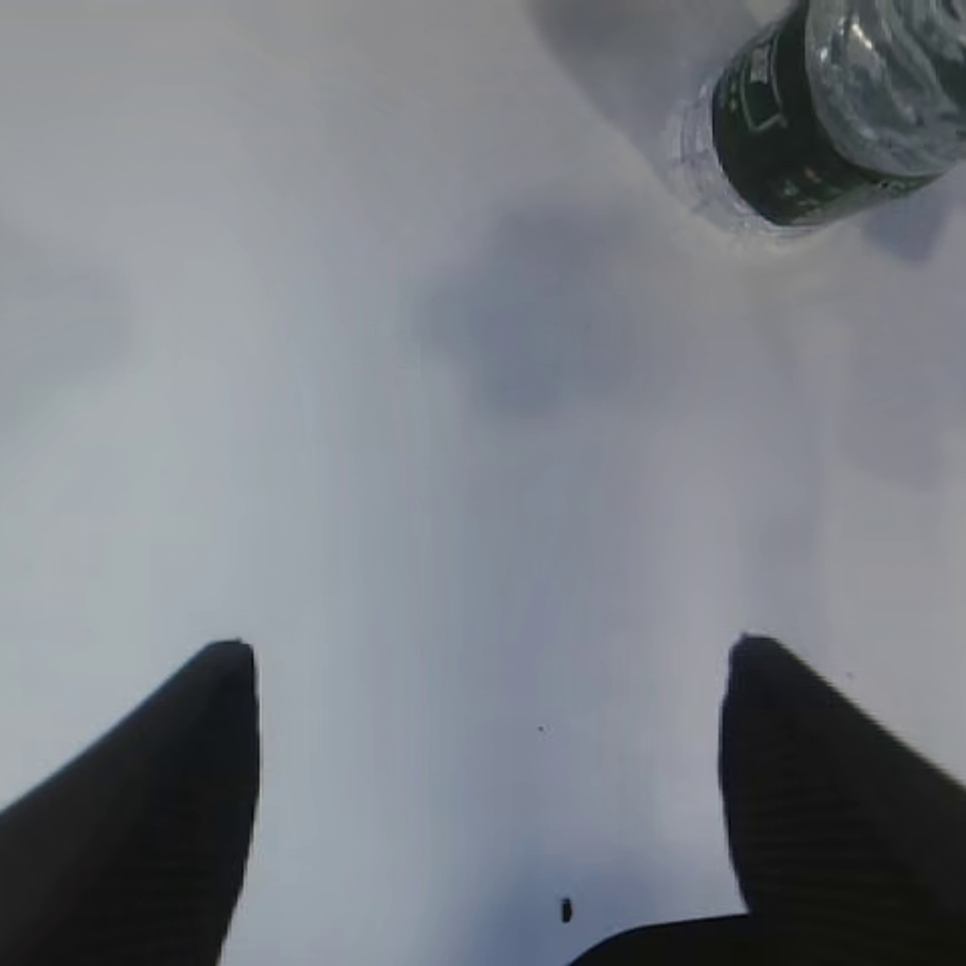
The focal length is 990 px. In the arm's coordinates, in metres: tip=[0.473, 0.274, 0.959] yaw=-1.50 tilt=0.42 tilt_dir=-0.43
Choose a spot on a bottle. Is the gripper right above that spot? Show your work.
Bottle: pixel (856, 99)
Spot straight below the gripper: (362, 559)
Error right in the picture ≈ 0.104 m
Error up in the picture ≈ 0.112 m
Picture right, in the arm's axes = (cos(yaw), sin(yaw)) = (cos(-1.50), sin(-1.50)) = (0.071, -0.997)
Picture up, in the arm's axes = (-sin(yaw), cos(yaw)) = (0.997, 0.071)
Move = error right × picture right + error up × picture up = 0.104 × (0.071, -0.997) + 0.112 × (0.997, 0.071) = (0.119, -0.096) m
Goal = tip + move = (0.473, 0.274) + (0.119, -0.096) = (0.592, 0.178) m
Distance to move = √(0.119² + (-0.096)²) = 0.153 m
Lined up (within 0.02 m)? 0.153 ≥ 0.02, so no
